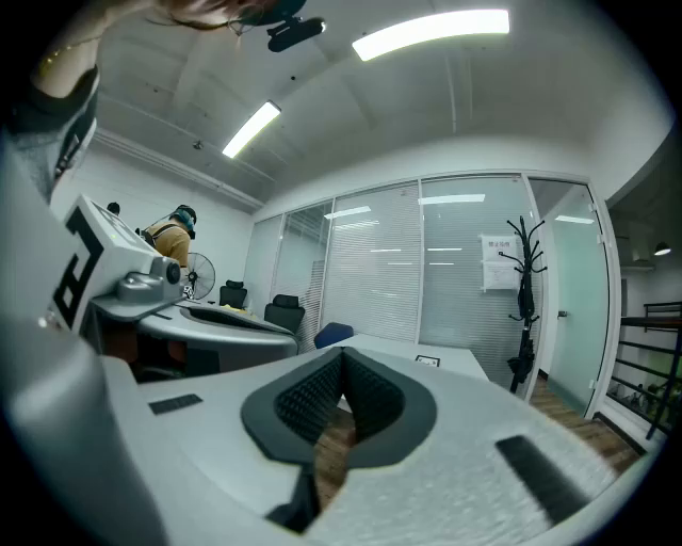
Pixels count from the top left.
distance from camera to the point at 346,197	7 ft
Euclidean distance the point at 339,123 to the point at 422,218	7 ft
the point at 292,237 observed depth	8 ft
the point at 195,288 depth estimate	7 ft
true distance the point at 384,219 to the point at 411,294	3 ft
camera-to-point at 339,123 distance	7 ft
